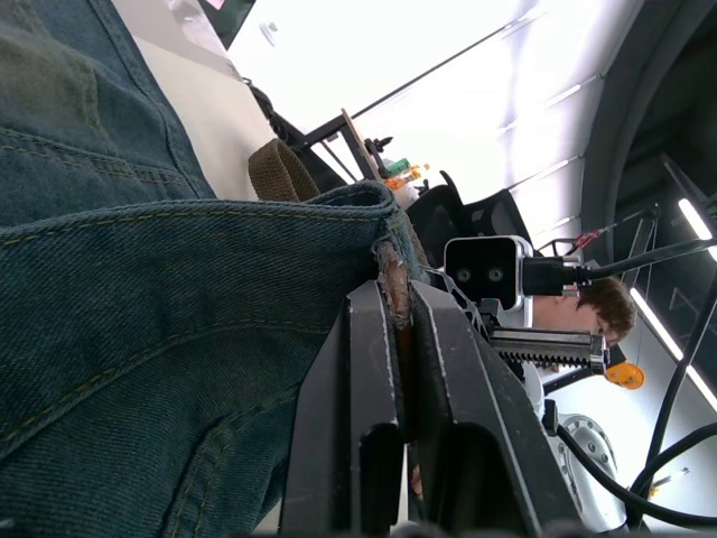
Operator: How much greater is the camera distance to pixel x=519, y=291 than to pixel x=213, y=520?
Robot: approximately 10.6 cm
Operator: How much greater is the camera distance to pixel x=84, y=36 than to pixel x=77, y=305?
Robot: approximately 13.1 cm
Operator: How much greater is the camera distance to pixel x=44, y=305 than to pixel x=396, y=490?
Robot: approximately 2.6 cm
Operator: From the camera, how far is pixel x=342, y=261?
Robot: approximately 10.9 cm
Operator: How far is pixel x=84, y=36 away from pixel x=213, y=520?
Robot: approximately 23.8 cm
